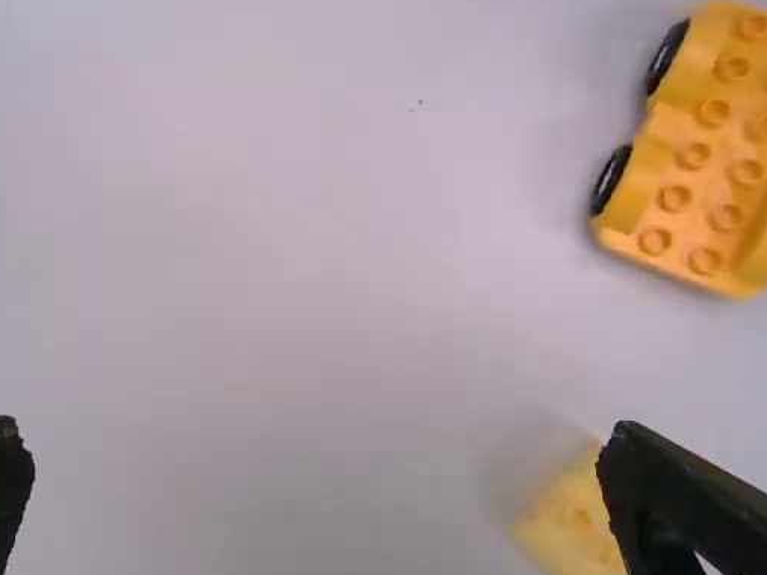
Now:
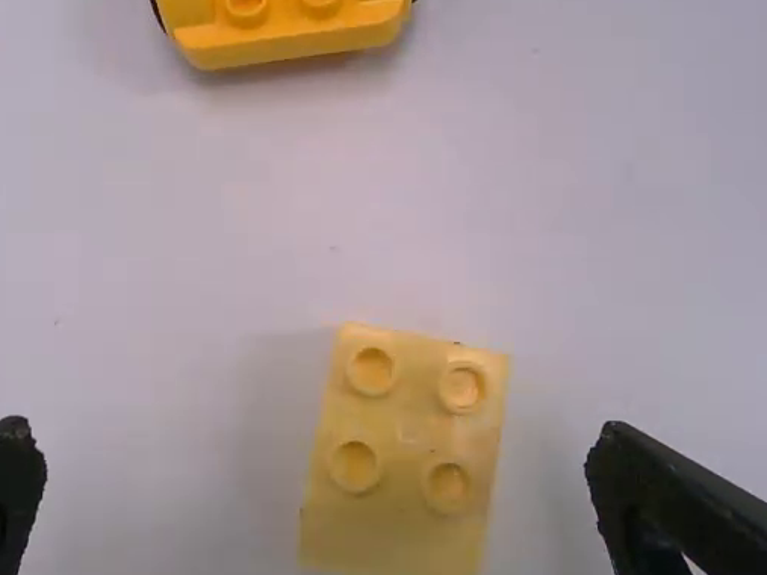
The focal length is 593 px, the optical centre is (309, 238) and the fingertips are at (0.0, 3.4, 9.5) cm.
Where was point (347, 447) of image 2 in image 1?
[577, 511]
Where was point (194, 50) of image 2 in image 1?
[607, 245]
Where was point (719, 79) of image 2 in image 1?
out of view
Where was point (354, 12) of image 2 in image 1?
[722, 281]
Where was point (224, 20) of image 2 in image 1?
[636, 238]
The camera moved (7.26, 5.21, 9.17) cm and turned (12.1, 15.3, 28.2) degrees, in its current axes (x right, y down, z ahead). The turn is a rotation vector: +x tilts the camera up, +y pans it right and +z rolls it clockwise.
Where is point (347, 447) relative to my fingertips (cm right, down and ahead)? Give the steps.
In image 1: (577, 511)
Lens distortion: small
With the camera's turn undone = (577, 511) rotated by (-12.1, -15.3, -28.2) degrees = (547, 507)
Parallax in x = 547 − 347 = 200 px
Pixels from centre = 547 − 309 = 238 px
Depth = (focal length × move right − pixels from centre × move ahead) / parallax = (593 × 7.26 − 238 × 9.17) / 200 = (4305.18 − 2182.46) / 200 = 2122.72 / 200 = 10.6 cm
Right of the camera = (x − centre x) × depth / focal length = (347 − 309) × 10.6 / 593 = 0.7 cm
Down from the camera = (y − centre y) × depth / focal length = (447 − 238) × 10.6 / 593 = 3.7 cm
From the fingertips = (right, down, depth) − fingertips = (0.7, 3.7, 10.6) − (0.0, 3.4, 9.5) = (0.7, 0.3, 1.1) cm
If I closed now, would that point be between the fingertips? maybe
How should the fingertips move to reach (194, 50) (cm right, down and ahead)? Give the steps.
In image 1: (607, 245)
Lens distortion: small
With the camera's turn undone = (607, 245) rotated by (-12.1, -15.3, -28.2) degrees = (434, 267)
Parallax in x = 434 − 194 = 240 px
Pixels from centre = 434 − 309 = 125 px
Depth = (focal length × move right − pixels from centre × move ahead) / parallax = (593 × 7.26 − 125 × 9.17) / 240 = (4305.18 − 1146.25) / 240 = 3158.93 / 240 = 13.2 cm
Right of the camera = (x − centre x) × depth / focal length = (194 − 309) × 13.2 / 593 = -2.6 cm
Down from the camera = (y − centre y) × depth / focal length = (50 − 238) × 13.2 / 593 = -4.2 cm
From the fingertips = (right, down, depth) − fingertips = (-2.6, -4.2, 13.2) − (0.0, 3.4, 9.5) = (-2.6, -7.6, 3.7) cm
If I closed now, would that point be between the fingertips? no
